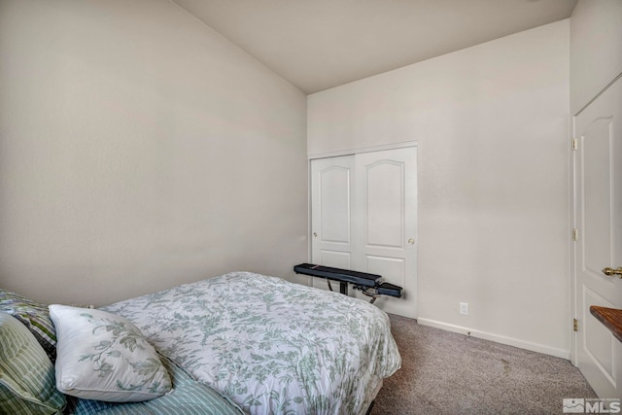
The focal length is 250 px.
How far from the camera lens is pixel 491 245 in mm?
2439

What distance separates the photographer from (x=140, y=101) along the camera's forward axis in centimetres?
185

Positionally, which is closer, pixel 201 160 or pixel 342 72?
pixel 201 160

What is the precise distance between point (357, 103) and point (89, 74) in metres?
2.64

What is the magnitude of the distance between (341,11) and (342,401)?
2674 mm

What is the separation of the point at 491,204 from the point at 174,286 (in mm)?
2954

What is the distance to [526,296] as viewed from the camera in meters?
2.29

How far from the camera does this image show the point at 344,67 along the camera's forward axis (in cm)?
295

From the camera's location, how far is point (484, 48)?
248 cm

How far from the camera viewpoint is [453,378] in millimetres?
1881

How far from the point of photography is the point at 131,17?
1801 mm

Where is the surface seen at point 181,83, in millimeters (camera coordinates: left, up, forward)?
(1084, 1040, 2105)

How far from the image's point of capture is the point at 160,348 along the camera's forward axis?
3.62ft

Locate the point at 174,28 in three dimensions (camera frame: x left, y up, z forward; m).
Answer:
(1.12, 1.47, 2.07)

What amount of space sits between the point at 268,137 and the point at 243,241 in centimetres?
126

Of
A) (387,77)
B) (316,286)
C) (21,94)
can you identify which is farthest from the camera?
(316,286)

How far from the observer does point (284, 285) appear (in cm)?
196

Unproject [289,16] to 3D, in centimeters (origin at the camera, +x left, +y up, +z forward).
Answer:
(19, 164, 216)

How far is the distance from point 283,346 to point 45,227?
59.2 inches

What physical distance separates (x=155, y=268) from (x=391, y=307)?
2548mm

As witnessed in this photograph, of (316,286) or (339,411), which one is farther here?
(316,286)

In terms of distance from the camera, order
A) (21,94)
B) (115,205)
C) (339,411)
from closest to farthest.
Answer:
(339,411) < (21,94) < (115,205)
